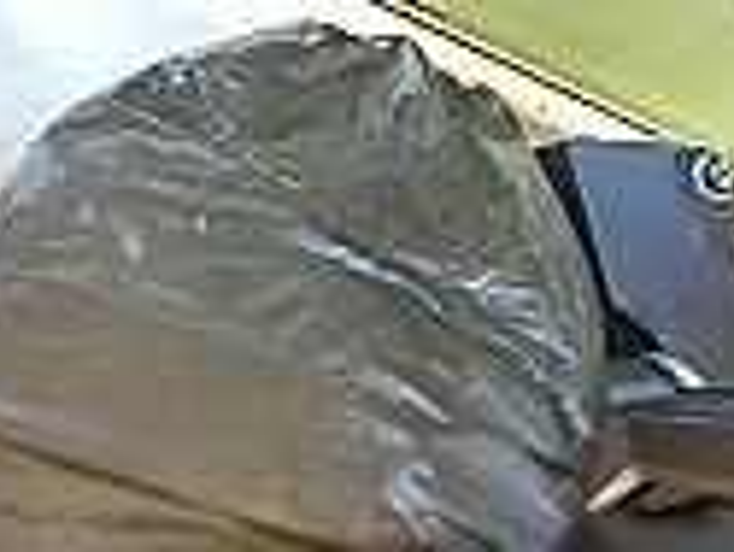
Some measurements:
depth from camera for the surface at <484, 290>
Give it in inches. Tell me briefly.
I'd say 5.8 in.
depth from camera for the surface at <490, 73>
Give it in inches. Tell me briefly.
I'd say 33.0 in.
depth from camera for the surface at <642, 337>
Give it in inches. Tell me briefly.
I'd say 19.8 in.
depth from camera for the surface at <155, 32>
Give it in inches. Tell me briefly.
I'd say 29.6 in.
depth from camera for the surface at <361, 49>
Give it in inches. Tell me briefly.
I'd say 8.7 in.
